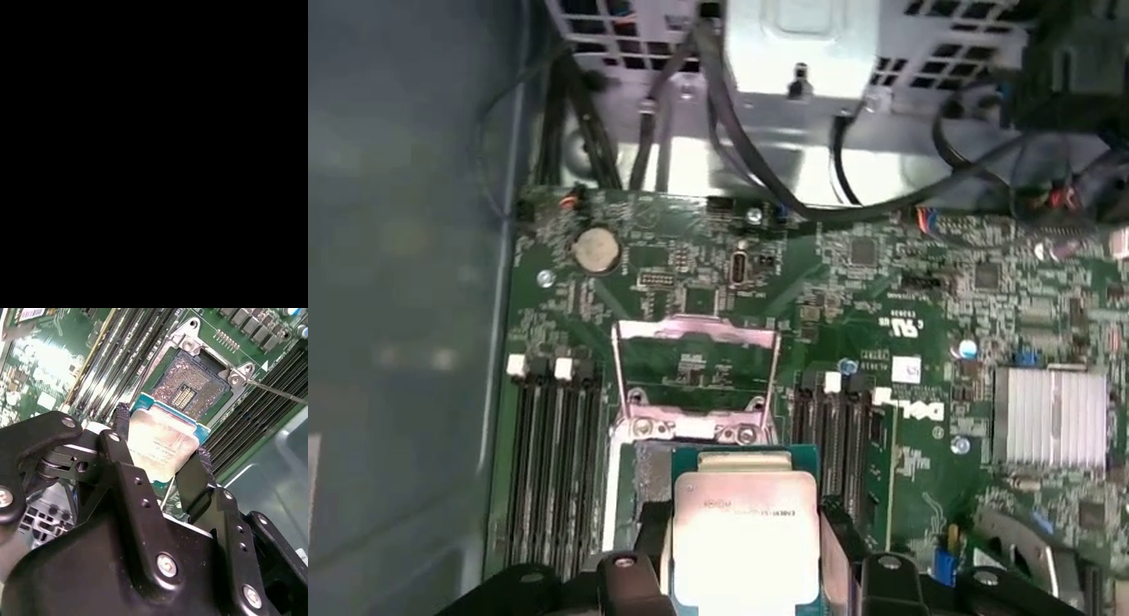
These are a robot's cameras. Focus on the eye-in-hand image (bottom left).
<question>From this vantage point, how far off is point (153,537)?</question>
<answer>Roughly 6.7 cm.</answer>
<question>Estimate the distance between the camera and the cpu at (160,448).</question>
<answer>Roughly 14.7 cm.</answer>
<question>Tell me if the thin locking lever at (284,393) is beyond 30 cm from the camera. Yes or no?</question>
<answer>No.</answer>
<question>How far off is point (79,492) from whoever took this picture?</question>
<answer>Maybe 10.5 cm.</answer>
<question>Estimate depth: point (104,379).</question>
<answer>About 20.1 cm.</answer>
<question>Estimate depth: point (1,402).</question>
<answer>Depth: 21.3 cm.</answer>
<question>how far away is point (211,335) from the camera in this shot</question>
<answer>Point (211,335) sits about 18.9 cm away.</answer>
<question>Work out how far point (63,318) is from the camera's viewpoint.</question>
<answer>Depth: 17.9 cm.</answer>
